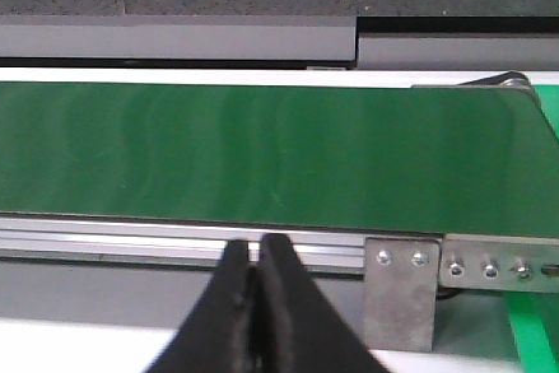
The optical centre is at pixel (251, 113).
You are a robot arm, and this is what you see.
[request] Taking the camera as the origin, where is the metal bracket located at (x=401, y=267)? Express it as x, y, z in millimeters along x right, y down, z forward.
[reply] (70, 72, 294)
